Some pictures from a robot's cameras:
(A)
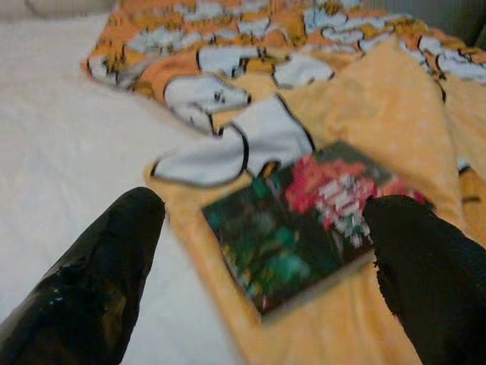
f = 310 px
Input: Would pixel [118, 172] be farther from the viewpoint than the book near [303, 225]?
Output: yes
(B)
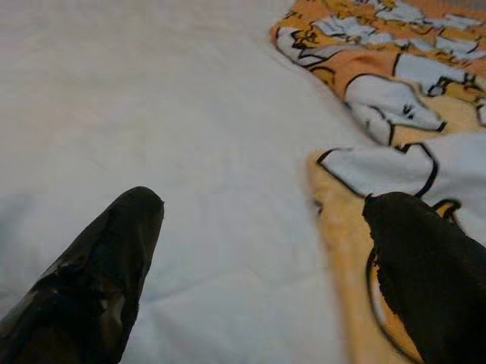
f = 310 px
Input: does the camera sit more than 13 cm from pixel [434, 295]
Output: no
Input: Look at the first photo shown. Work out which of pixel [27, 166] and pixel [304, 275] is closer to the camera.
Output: pixel [304, 275]
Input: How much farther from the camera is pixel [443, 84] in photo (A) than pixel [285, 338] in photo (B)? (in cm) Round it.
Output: 29 cm
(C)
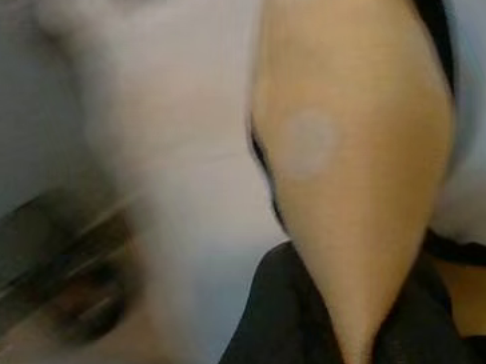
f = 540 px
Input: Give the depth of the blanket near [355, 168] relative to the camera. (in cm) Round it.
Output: about 7 cm
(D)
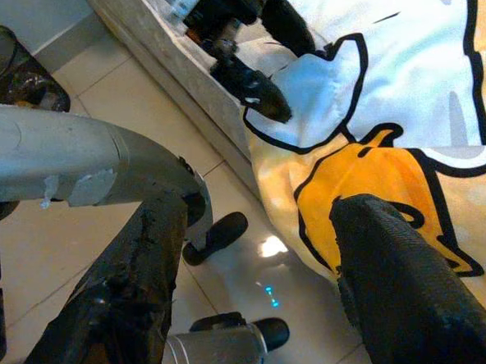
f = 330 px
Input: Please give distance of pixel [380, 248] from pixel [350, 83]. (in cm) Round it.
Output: about 20 cm
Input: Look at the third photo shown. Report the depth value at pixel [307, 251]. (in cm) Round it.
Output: about 7 cm
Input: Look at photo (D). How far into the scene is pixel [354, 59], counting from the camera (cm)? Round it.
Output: about 26 cm
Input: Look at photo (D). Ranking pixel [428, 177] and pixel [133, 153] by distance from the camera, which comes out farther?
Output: pixel [133, 153]
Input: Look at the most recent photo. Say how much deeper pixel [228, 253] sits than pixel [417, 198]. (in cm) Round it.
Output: about 62 cm
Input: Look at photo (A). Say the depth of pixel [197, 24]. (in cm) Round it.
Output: about 87 cm
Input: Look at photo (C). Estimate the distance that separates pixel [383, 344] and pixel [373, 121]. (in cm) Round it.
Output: about 3 cm
